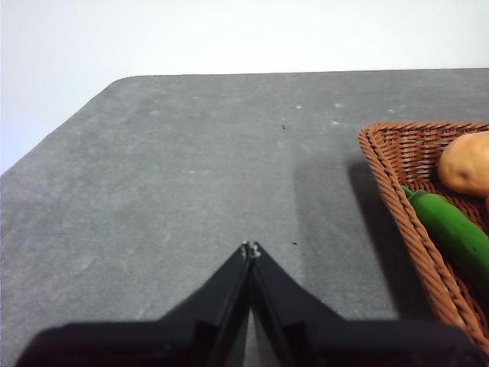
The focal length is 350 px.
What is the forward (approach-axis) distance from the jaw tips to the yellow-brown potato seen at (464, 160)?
17.7cm
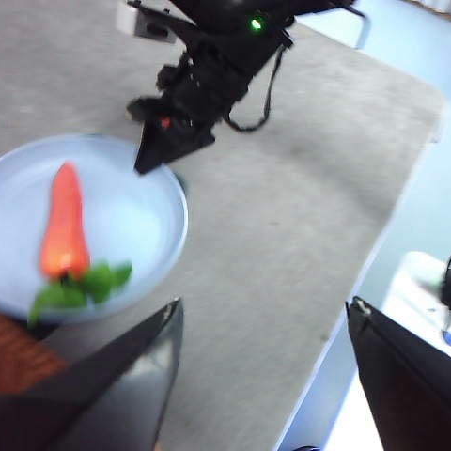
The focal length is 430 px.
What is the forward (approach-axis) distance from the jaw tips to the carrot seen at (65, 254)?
25.5cm
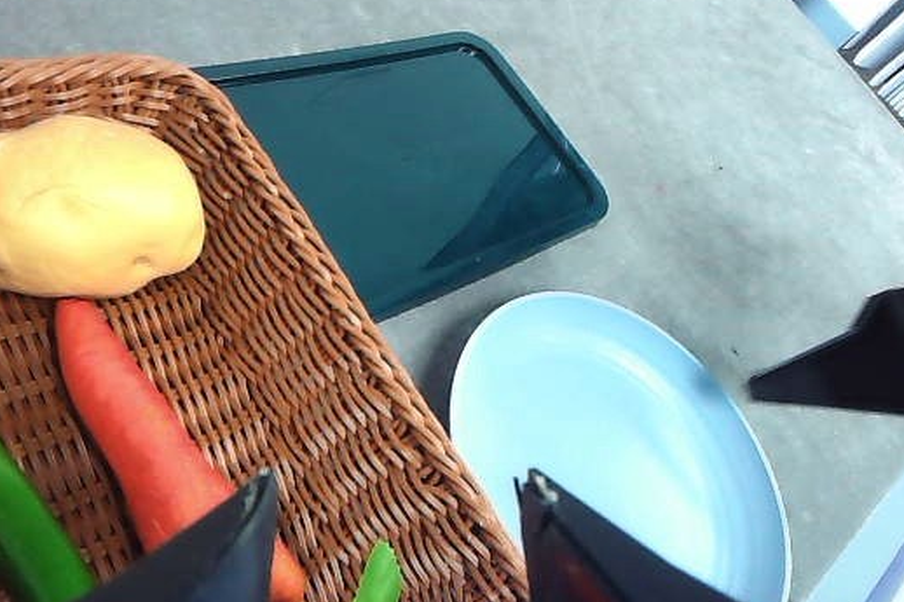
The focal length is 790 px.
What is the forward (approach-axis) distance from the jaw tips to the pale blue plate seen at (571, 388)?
27.8cm
